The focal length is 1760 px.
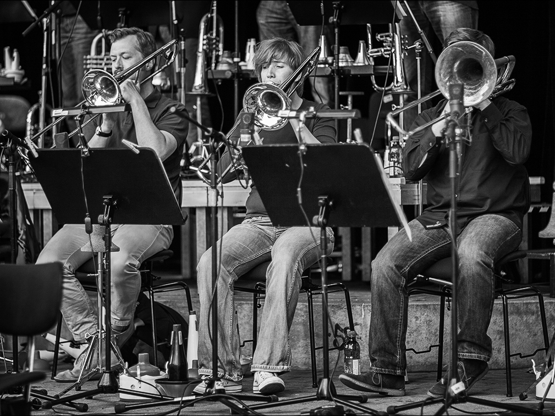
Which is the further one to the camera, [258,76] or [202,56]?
[202,56]

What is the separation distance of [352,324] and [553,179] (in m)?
2.77

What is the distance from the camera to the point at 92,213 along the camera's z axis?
7665 mm

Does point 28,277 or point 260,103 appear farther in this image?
point 260,103

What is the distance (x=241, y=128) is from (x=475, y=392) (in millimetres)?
1732

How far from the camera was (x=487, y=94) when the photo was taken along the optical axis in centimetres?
727

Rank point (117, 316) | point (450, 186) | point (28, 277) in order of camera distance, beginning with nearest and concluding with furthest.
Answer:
1. point (28, 277)
2. point (450, 186)
3. point (117, 316)

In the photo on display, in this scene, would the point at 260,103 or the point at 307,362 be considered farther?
the point at 307,362

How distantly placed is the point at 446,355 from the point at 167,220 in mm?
2096

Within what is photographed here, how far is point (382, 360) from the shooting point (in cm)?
768

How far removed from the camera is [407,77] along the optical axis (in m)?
11.3

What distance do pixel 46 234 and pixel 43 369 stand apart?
69.8 inches

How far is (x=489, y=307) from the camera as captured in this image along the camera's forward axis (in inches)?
294

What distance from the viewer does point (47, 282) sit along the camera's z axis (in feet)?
19.2

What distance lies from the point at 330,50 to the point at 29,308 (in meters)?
5.93

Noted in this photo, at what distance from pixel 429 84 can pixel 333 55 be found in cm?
88

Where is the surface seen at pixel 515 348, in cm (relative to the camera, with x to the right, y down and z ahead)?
(123, 73, 911)

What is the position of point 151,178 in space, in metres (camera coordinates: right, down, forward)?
(-0.52, -0.12, 7.26)

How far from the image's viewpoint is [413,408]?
686cm

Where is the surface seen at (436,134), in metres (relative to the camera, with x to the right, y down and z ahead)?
(0.67, -0.31, 7.46)

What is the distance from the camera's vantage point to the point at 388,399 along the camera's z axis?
7.63 metres

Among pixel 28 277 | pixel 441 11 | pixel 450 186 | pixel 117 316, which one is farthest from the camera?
pixel 441 11

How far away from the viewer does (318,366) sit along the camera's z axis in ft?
30.6
